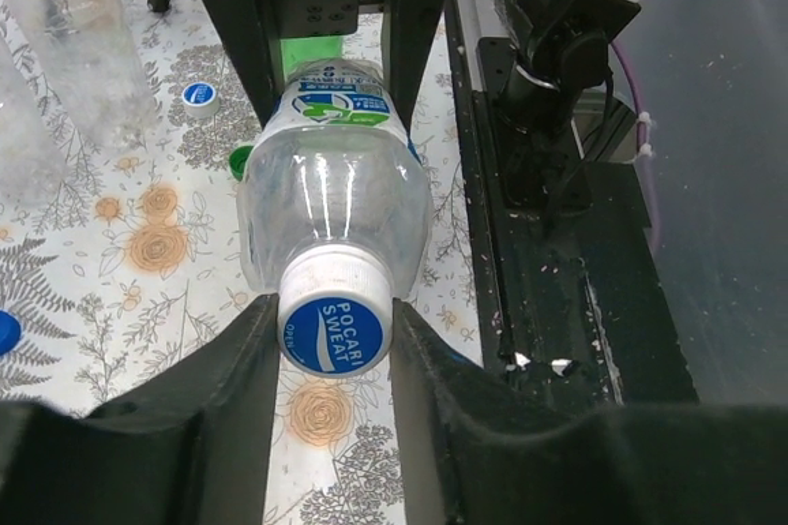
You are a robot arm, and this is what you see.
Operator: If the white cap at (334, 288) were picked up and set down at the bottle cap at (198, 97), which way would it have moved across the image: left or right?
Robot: Left.
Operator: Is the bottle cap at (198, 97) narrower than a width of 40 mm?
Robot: Yep.
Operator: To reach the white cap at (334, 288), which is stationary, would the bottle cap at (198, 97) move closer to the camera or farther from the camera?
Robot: Closer.
